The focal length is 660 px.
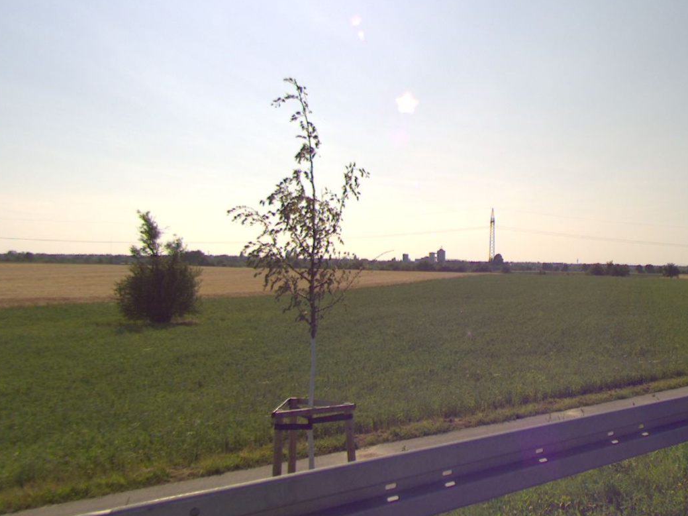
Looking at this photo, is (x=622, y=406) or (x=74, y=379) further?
(x=74, y=379)

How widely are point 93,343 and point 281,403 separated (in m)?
15.9

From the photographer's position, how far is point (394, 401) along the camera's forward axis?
17.2 meters

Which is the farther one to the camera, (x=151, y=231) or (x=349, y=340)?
(x=151, y=231)

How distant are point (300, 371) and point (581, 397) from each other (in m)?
9.32

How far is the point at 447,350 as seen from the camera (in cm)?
2779

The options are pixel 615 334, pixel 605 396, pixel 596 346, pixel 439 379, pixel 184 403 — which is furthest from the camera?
pixel 615 334

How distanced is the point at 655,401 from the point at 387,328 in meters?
18.9

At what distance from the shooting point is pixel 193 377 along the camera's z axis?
2168 cm

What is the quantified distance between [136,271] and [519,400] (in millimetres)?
28900

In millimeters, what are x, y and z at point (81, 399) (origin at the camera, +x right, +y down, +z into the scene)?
(-6775, 3589, 18486)

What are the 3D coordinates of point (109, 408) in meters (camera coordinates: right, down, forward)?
(-5.89, 3.72, 17.91)

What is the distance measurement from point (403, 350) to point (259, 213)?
22292 millimetres

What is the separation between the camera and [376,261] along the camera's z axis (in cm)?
608

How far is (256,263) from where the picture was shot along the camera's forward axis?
5.98 m

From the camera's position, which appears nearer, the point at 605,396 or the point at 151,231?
the point at 605,396

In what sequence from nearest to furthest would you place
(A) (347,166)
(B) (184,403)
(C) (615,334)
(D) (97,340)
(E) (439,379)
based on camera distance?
(A) (347,166) → (B) (184,403) → (E) (439,379) → (D) (97,340) → (C) (615,334)

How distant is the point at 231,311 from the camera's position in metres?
49.7

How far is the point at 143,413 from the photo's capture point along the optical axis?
55.0 ft

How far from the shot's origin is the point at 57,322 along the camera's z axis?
41.6 meters

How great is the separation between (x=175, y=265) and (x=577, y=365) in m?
26.4

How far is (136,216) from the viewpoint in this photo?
139 ft

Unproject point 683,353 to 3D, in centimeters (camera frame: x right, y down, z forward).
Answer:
(1458, 395, 2642)
